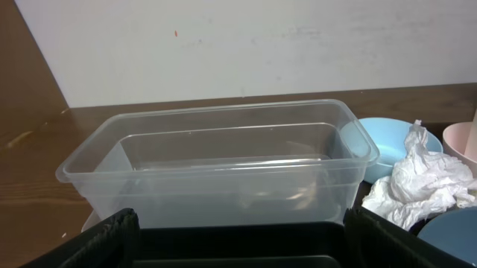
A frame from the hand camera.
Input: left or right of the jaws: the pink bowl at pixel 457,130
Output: right
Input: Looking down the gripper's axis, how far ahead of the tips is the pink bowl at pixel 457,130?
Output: 23.2 cm
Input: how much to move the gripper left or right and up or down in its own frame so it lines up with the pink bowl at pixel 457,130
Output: right: 30.3 cm, down: 7.0 cm
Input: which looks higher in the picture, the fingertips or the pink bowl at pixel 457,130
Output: the pink bowl at pixel 457,130
